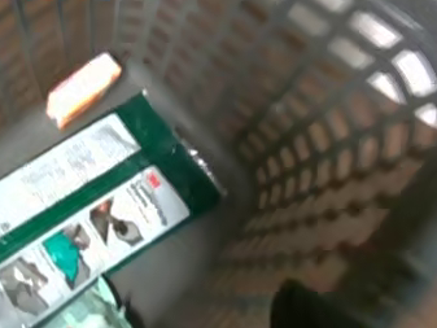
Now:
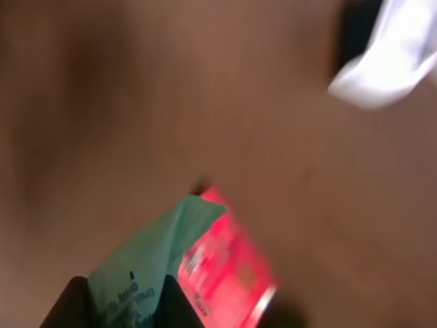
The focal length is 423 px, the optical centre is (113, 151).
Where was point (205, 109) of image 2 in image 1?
out of view
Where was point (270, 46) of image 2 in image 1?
out of view
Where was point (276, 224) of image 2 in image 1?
out of view
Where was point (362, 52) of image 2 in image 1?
out of view
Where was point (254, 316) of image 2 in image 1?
out of view
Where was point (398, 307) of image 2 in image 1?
out of view
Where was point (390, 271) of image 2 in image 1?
out of view
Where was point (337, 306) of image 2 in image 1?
out of view
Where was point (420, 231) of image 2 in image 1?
out of view
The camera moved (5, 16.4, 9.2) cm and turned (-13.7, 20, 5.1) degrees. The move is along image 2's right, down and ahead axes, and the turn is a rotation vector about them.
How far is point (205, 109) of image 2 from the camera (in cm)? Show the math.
Same point in image 1: out of view, so can't triangulate
Depth by eye ≈ 42.2 cm
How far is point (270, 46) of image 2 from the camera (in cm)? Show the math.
Same point in image 1: out of view, so can't triangulate
Depth by eye ≈ 46.7 cm
